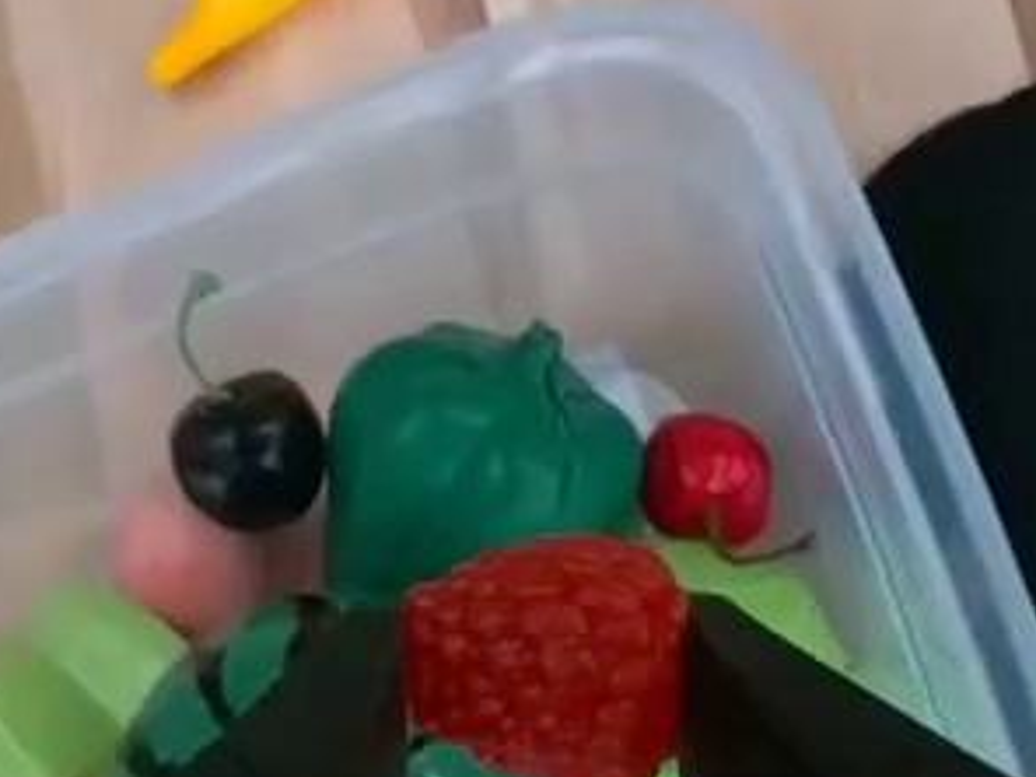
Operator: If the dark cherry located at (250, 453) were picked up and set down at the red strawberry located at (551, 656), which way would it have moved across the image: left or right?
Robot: right
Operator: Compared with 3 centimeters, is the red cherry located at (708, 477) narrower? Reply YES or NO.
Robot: YES
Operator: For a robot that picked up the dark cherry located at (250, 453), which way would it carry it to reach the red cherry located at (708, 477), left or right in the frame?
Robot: right
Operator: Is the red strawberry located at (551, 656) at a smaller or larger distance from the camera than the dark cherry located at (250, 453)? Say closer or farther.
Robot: closer
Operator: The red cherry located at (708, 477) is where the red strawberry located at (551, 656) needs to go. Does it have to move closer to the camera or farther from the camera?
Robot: farther
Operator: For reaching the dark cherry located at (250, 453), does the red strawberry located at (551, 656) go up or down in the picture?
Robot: up
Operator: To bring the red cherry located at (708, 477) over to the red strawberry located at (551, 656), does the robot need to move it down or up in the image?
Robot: down
